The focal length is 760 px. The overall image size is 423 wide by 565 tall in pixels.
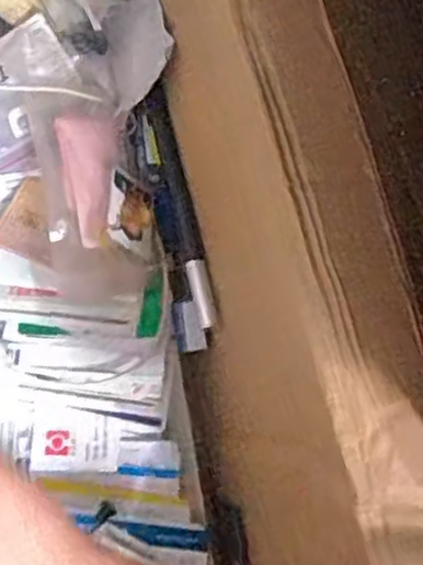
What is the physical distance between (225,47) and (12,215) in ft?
0.754

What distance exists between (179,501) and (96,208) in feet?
0.575

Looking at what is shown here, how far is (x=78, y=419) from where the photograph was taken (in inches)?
18.11

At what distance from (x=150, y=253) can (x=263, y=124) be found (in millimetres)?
191

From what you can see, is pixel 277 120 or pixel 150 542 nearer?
pixel 277 120

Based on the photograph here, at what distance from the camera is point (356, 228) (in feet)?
0.968

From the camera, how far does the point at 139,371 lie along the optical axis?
1.526 feet

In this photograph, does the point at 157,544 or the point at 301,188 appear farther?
the point at 157,544

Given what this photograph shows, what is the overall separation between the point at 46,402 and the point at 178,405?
0.078 m

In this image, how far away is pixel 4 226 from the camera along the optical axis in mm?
480

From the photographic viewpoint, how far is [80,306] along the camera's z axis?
469 mm

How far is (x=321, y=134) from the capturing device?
11.52 inches

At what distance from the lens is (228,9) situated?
290 millimetres

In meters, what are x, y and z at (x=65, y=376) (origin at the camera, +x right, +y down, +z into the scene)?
(-0.087, 0.055, 0.462)

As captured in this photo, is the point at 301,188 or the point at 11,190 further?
the point at 11,190

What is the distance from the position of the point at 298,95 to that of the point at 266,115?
1.5 centimetres

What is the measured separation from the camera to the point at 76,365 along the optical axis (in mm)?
463

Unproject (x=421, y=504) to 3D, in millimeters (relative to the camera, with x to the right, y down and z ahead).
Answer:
(71, 74, 283)

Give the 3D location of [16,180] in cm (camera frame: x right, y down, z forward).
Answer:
(-12.9, -6.7, 49.6)

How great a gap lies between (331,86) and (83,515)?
293mm

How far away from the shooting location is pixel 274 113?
28.9cm
